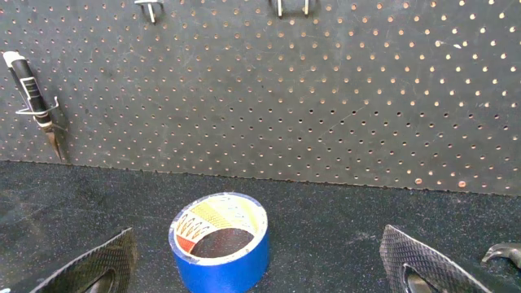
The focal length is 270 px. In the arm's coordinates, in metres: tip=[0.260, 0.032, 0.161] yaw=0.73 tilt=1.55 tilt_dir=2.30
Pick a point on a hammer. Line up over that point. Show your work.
Hammer: pixel (503, 254)
Spot straight below the gripper: below the picture
Gap right in the picture ≈ 0.228 m
Gap up in the picture ≈ 0.105 m
Picture right, in the arm's axes = (cos(yaw), sin(yaw)) = (cos(0.73), sin(0.73)) = (0.745, 0.667)
Picture up, in the arm's axes = (-sin(yaw), cos(yaw)) = (-0.667, 0.745)
Move = gap right × picture right + gap up × picture up = 0.228 × (0.745, 0.667) + 0.105 × (-0.667, 0.745) = (0.100, 0.230) m
Target = tip + move = (0.260, 0.032) + (0.100, 0.230) = (0.360, 0.262) m
Distance to move = √(0.100² + 0.230²) = 0.251 m
Lined up already (within 0.02 m)? 0.251 ≥ 0.02, so no
